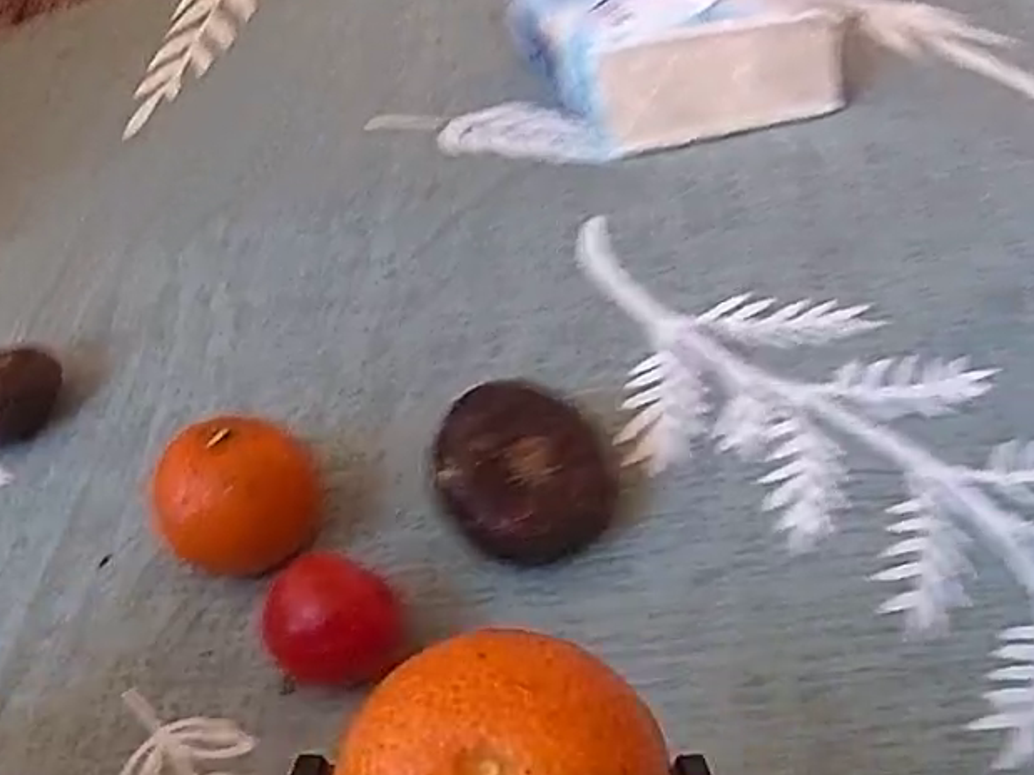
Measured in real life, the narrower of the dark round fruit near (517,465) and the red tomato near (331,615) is the red tomato.
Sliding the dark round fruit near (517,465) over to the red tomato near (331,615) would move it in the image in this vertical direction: down.
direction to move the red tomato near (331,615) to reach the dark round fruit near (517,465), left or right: right
